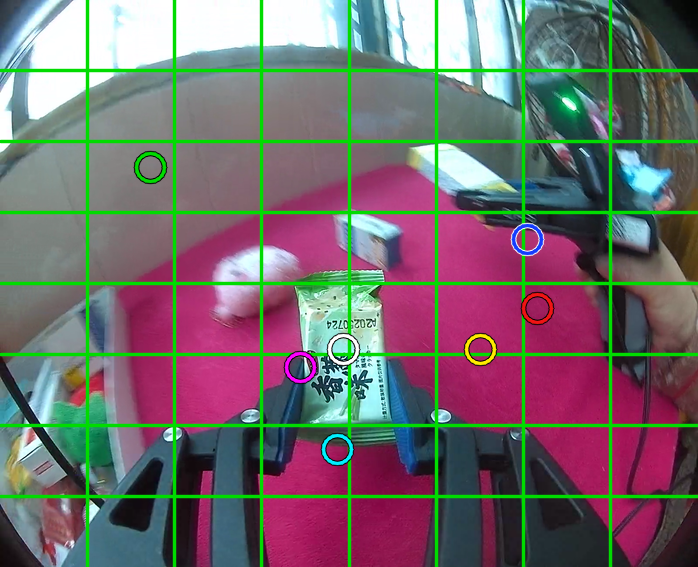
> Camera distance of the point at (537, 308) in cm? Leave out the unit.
18.9
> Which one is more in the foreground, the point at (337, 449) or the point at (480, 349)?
point at (337, 449)
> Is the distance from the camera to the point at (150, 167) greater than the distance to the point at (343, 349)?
Yes.
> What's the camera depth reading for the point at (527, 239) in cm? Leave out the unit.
27.8
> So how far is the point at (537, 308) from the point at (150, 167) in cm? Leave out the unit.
46.5
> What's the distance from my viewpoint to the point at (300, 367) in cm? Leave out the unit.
11.2
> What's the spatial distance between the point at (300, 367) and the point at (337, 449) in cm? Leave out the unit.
5.7
